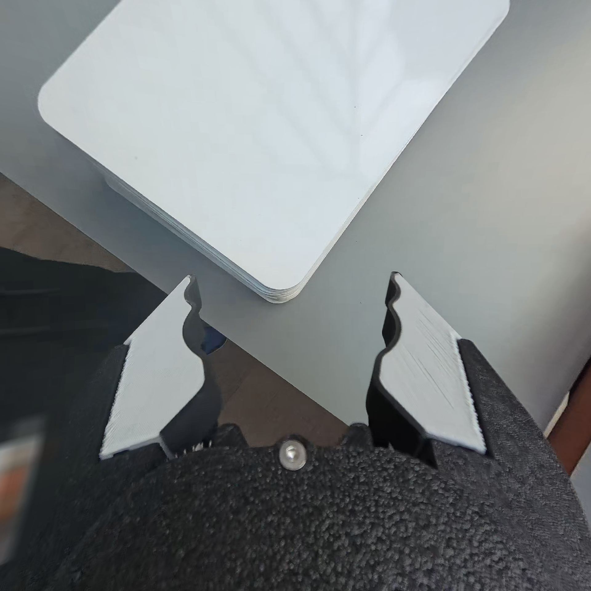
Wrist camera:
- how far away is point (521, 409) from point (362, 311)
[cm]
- 19.4 centimetres
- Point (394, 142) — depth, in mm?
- 189 millimetres
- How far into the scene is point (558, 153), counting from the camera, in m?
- 0.279 metres
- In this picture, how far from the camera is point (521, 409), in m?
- 0.065 metres
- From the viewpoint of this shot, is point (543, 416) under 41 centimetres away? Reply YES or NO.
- YES
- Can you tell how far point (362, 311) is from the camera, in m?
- 0.258 metres
